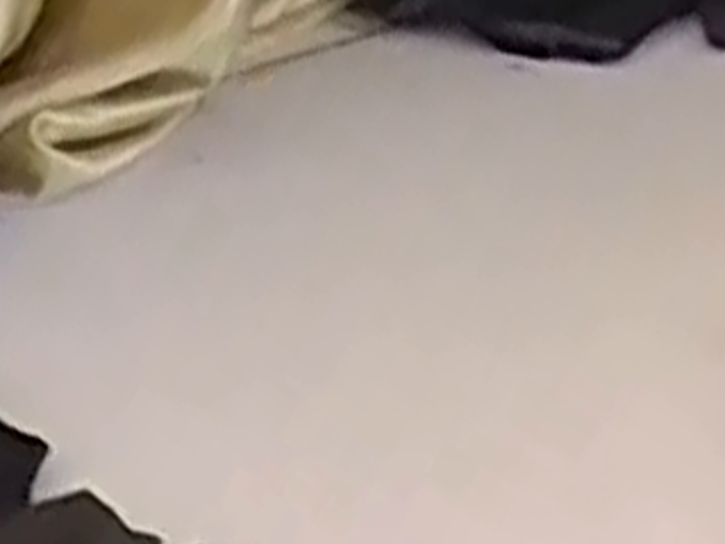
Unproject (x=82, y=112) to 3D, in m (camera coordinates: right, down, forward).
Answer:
(-0.160, -0.091, 0.988)

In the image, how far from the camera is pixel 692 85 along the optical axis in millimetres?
1165

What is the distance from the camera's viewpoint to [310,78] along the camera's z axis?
45.50 inches

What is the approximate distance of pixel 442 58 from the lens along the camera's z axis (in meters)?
1.154

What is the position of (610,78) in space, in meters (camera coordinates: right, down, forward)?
(0.163, -0.128, 1.164)

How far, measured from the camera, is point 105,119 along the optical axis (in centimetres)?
98.4

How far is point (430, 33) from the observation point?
45.27 inches

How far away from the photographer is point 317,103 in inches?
45.49

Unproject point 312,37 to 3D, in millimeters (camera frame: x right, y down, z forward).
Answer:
(-33, -155, 1153)

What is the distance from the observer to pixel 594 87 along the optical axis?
1.156 meters

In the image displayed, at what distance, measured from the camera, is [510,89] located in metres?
1.157

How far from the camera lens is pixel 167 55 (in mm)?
1043
